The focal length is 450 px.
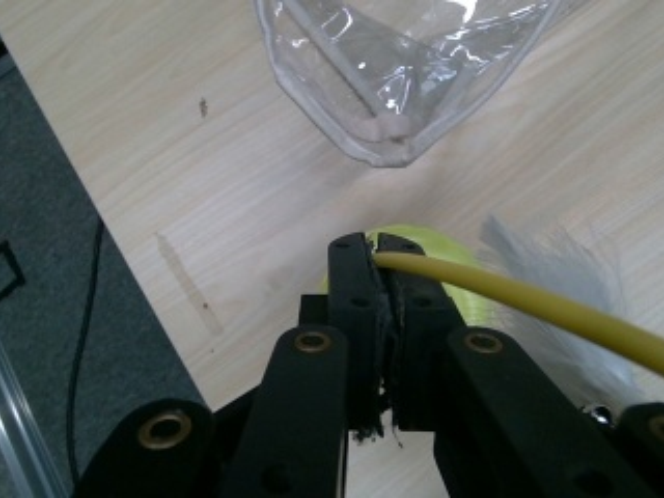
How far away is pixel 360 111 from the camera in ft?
1.079

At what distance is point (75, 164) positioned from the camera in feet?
1.160

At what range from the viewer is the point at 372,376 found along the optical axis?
86 millimetres

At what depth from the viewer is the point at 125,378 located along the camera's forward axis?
967mm

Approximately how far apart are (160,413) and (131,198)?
0.317 meters

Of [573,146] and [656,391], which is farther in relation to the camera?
[573,146]

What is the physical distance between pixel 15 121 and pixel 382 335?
132.5 centimetres

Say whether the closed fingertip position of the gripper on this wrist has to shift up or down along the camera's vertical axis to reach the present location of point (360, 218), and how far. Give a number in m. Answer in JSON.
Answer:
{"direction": "up", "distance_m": 0.029}

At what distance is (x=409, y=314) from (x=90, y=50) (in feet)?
1.306

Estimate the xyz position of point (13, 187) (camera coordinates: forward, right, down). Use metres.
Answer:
(1.072, -0.763, -0.147)

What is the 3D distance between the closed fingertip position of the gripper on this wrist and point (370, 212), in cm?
20.9

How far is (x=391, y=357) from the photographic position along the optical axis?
89 mm

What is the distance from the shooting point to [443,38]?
13.18 inches

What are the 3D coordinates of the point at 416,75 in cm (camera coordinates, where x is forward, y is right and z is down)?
(33.0, 6.2, -12.7)

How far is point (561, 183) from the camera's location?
30.7cm

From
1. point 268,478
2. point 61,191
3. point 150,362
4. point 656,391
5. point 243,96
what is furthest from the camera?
point 61,191

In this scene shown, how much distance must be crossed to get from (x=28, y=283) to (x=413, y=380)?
1183mm

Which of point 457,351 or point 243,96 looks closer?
point 457,351

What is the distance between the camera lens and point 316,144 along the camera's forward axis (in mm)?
332

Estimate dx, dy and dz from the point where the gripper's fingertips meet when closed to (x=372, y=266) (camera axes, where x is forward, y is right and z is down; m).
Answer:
(0.002, 0.001, -0.003)

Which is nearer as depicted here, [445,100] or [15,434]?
[445,100]

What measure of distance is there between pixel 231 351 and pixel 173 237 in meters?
0.095

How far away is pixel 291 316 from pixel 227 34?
0.228m

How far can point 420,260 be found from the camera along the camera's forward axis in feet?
0.337

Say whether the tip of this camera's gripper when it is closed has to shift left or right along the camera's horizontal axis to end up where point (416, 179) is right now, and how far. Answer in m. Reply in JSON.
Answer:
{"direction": "right", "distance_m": 0.050}

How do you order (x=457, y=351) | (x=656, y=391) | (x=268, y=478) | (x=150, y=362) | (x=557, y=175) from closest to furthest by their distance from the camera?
1. (x=268, y=478)
2. (x=457, y=351)
3. (x=656, y=391)
4. (x=557, y=175)
5. (x=150, y=362)

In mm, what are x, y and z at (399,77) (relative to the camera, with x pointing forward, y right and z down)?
(330, 50, -126)
